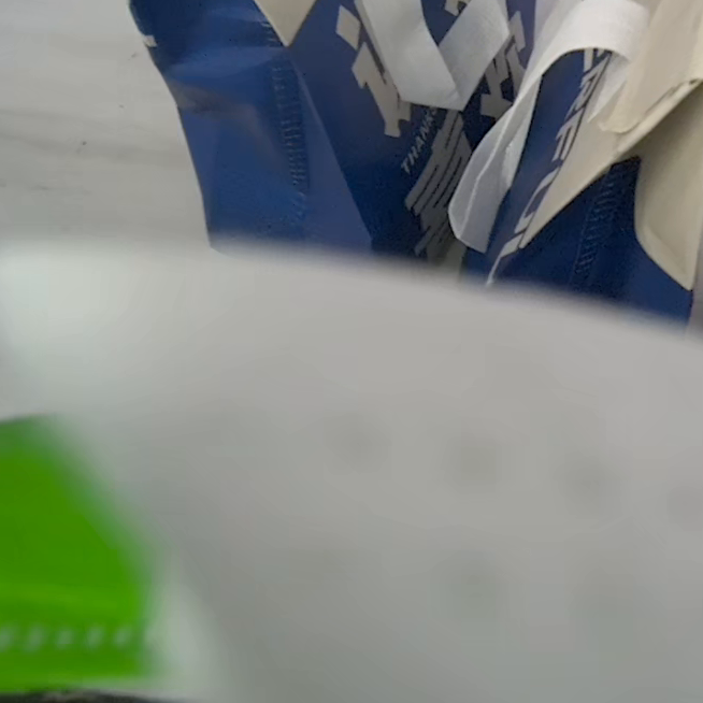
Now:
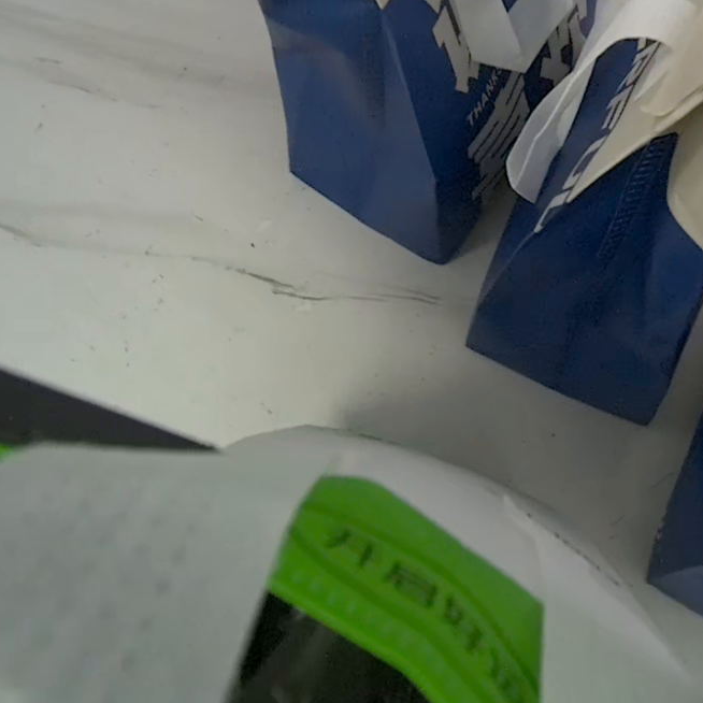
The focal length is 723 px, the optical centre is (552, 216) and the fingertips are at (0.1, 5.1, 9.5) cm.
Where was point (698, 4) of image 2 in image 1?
[650, 7]
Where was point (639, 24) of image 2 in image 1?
[585, 33]
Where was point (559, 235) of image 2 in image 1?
[519, 284]
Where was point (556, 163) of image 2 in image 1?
[505, 206]
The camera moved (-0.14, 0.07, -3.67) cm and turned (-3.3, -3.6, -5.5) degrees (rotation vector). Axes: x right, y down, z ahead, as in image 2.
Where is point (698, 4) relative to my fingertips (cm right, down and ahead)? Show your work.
Match in image 1: (650, 7)
Lens distortion: small
Corrected for the turn = (650, 7) rotated by (3.3, 3.6, 5.5) degrees = (721, -29)
Disparity in y = -29 - 4 = -33 px
Pixels from centre = -29 - 216 = -245 px
Depth = (focal length * move down - pixels from centre * move ahead) / disparity = (723 * 0.07 - (-245) * (-3.67)) / (-33) = (50.61 - 899.15) / (-33) = -848.54 / (-33) = 25.7 cm
Right of the camera: about 5.2 cm
Down from the camera: about -7.0 cm
Offset = (right, down, depth) - fingertips = (5.2, -7.0, 25.7) - (0.1, 5.1, 9.5) = (5.1, -12.1, 16.2) cm
Between the fingers? no
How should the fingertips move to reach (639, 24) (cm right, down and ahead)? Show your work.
Match in image 1: (585, 33)
Lens distortion: small
Corrected for the turn = (585, 33) rotated by (3.3, 3.6, 5.5) degrees = (651, -7)
Disparity in y = -7 - 24 = -31 px
Pixels from centre = -7 - 216 = -223 px
Depth = (focal length * move down - pixels from centre * move ahead) / disparity = (723 * 0.07 - (-223) * (-3.67)) / (-31) = (50.61 - 818.41) / (-31) = -767.8 / (-31) = 24.8 cm
Right of the camera: about 3.0 cm
Down from the camera: about -6.1 cm
Offset = (right, down, depth) - fingertips = (3.0, -6.1, 24.8) - (0.1, 5.1, 9.5) = (2.9, -11.2, 15.3) cm
Between the fingers? no
